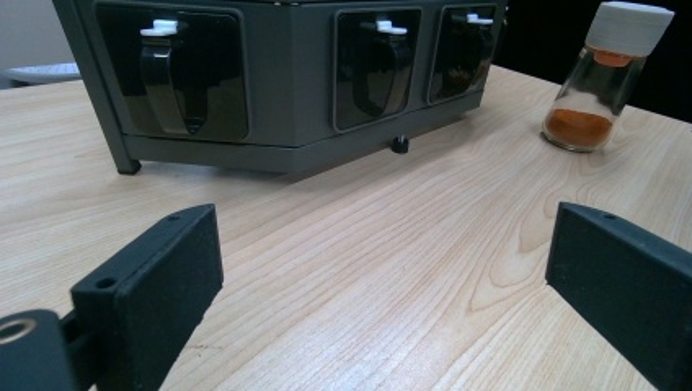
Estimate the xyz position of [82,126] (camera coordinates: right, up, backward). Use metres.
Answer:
(-0.251, 0.067, -0.334)

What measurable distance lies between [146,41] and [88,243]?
0.125 meters

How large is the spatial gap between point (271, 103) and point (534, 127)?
13.34 inches

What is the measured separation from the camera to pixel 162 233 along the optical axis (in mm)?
77

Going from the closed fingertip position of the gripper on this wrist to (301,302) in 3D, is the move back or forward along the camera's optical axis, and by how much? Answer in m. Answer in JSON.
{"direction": "forward", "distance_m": 0.076}

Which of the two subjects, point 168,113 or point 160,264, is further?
point 168,113

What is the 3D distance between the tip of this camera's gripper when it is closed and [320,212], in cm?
14.5

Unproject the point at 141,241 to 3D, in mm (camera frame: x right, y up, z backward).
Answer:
(-43, -10, -73)

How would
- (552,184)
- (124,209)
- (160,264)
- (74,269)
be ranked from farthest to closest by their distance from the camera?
1. (552,184)
2. (124,209)
3. (74,269)
4. (160,264)

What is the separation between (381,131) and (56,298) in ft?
0.817

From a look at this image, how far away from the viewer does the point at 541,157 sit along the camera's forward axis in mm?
362

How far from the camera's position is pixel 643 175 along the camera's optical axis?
0.350m

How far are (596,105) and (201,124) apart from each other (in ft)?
1.196

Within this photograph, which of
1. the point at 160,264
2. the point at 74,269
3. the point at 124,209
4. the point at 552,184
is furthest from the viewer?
the point at 552,184

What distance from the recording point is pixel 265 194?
269 millimetres

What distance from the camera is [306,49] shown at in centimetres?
22.3

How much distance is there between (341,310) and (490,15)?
0.996 feet

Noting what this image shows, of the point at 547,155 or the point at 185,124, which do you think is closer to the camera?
the point at 185,124

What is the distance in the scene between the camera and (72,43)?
0.220 m

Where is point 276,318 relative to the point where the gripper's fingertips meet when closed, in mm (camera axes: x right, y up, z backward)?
(-45, -55, -67)

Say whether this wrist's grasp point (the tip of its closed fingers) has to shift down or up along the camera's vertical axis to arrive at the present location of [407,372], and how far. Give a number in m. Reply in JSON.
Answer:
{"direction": "down", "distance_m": 0.073}

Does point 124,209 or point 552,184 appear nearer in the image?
point 124,209

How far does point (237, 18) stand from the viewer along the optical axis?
0.206m

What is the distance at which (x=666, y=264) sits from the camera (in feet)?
0.216

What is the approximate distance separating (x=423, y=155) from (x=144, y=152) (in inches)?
9.40

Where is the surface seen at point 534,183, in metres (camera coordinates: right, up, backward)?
(0.169, 0.012, -0.317)

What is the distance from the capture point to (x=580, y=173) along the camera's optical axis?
34.1 centimetres
